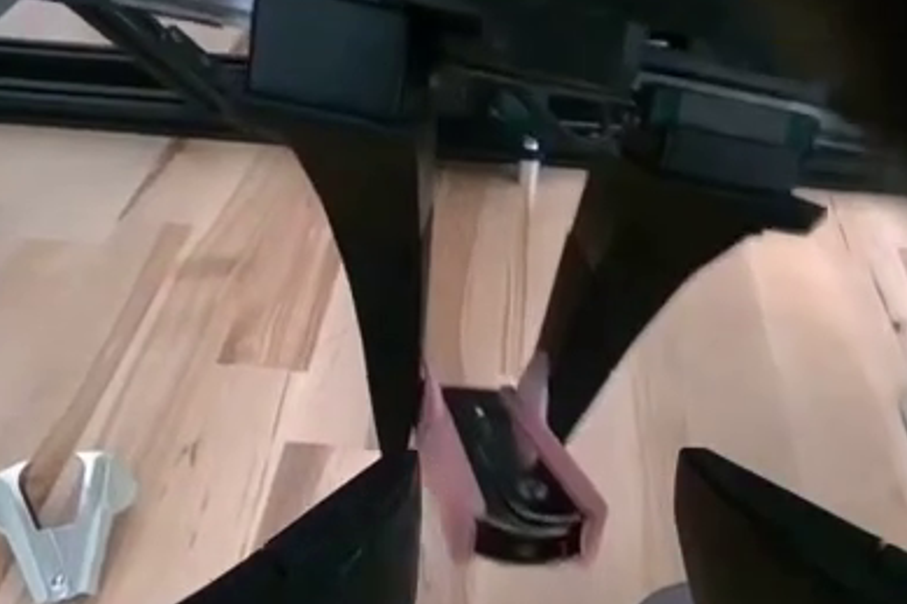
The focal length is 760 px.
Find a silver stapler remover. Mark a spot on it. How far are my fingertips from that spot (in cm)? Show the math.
Where the fingertips would meet: pixel (561, 477), depth ≈ 10.9 cm
Silver stapler remover: pixel (61, 549), depth ≈ 27.4 cm
Forward = object depth - fingertip depth = 27.4 - 10.9 = 16.5 cm
Right of the fingertips ≈ -16.6 cm
Down from the fingertips ≈ 5.5 cm
Distance = √(forward² + right² + down²) = √(16.5² + (-16.6)² + 5.5²) = 24.0 cm
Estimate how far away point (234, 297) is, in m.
0.384
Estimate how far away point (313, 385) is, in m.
0.348
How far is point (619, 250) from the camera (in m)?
0.130
